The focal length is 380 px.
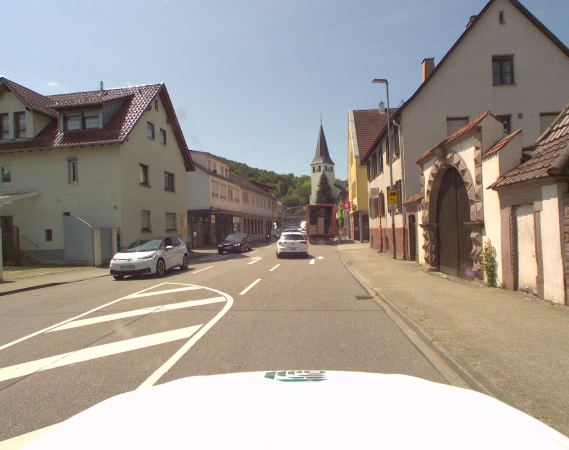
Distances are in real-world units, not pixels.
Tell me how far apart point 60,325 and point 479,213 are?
30.9 ft

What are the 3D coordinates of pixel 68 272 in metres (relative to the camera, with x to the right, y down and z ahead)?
(-9.96, 2.16, 17.43)

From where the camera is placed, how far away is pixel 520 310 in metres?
6.08

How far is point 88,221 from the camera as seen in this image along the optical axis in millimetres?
21855

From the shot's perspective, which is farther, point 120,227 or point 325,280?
point 120,227

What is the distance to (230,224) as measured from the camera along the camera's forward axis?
42.3 m

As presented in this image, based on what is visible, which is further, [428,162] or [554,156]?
[428,162]

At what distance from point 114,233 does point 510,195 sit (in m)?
19.3

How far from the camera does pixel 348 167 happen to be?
4563 cm

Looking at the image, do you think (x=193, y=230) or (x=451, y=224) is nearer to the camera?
(x=451, y=224)

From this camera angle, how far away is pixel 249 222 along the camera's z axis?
4962 cm

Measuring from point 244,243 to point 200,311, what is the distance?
70.2ft

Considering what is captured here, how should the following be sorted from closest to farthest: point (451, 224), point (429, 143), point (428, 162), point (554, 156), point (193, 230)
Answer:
1. point (554, 156)
2. point (451, 224)
3. point (428, 162)
4. point (429, 143)
5. point (193, 230)

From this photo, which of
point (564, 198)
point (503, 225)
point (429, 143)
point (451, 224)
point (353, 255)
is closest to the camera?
point (564, 198)

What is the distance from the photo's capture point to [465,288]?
872cm

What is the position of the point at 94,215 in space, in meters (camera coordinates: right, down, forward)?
(-10.99, -0.51, 21.86)

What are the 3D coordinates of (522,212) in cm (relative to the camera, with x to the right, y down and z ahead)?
(488, -25, 763)

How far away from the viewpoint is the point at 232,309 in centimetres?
740

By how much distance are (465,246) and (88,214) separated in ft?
65.4

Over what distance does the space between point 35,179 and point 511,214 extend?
24.5m

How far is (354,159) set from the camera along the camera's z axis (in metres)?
36.6

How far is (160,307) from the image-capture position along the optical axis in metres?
7.65

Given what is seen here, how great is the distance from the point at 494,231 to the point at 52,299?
10.9m
